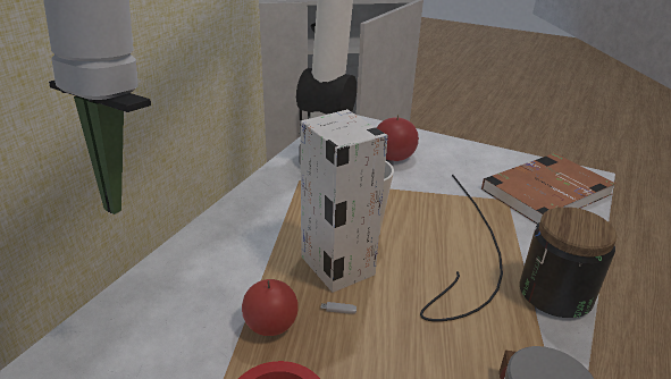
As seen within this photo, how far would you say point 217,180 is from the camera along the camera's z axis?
1.178m

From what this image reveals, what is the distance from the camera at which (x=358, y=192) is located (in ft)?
2.019

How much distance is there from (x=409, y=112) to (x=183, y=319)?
5.272ft

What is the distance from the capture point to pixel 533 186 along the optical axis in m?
0.873

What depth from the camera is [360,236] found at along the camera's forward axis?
0.655 m

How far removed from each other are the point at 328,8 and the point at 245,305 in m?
0.477

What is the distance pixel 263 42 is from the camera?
1863mm

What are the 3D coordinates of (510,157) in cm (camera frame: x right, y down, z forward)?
(32.7, -6.1, 100.2)

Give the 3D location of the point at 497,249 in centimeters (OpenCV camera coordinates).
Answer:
(23.1, 8.5, 76.1)

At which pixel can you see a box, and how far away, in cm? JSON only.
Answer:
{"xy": [341, 196], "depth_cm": 60.4}

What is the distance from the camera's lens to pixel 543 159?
952 millimetres

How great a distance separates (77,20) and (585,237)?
55.5 cm

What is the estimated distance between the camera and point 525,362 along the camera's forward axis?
0.469 meters

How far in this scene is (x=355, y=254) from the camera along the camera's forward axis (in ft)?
2.190
